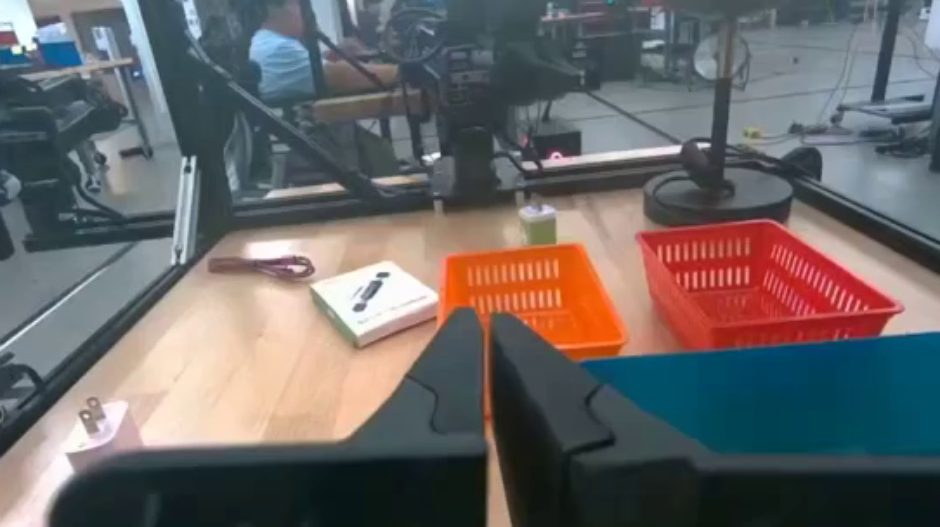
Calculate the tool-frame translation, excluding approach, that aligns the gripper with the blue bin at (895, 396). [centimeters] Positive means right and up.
[+21.8, -11.5]
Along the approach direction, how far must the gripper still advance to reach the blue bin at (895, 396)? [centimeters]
14.6
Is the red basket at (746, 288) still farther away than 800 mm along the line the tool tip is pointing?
No
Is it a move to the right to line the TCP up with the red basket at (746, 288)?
Yes
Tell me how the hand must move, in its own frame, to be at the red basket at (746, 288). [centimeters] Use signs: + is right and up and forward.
[+23.7, -13.8, +32.9]
